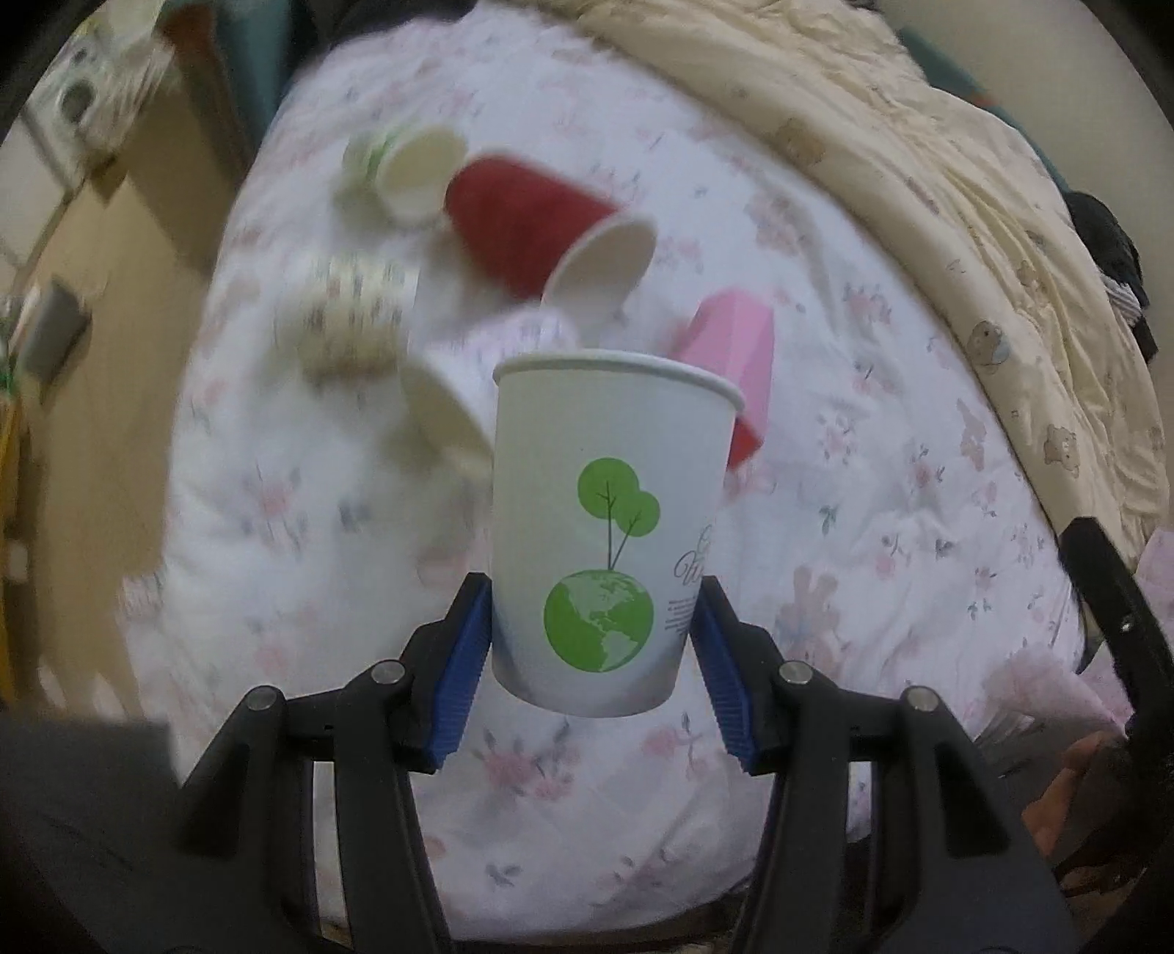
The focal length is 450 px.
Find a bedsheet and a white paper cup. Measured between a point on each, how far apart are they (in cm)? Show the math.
Bedsheet: pixel (882, 534), depth ≈ 27.5 cm
White paper cup: pixel (613, 445), depth ≈ 8.9 cm
Difference across the image ≈ 21.2 cm
Depth difference = 27.5 − 8.9 = 18.6 cm
Distance = √(difference across the image² + depth difference²) = √(21.2² + 18.6²) = 28.2 cm
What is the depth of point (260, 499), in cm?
19.6
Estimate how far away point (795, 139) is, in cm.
34.5
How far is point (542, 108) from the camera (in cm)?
33.1
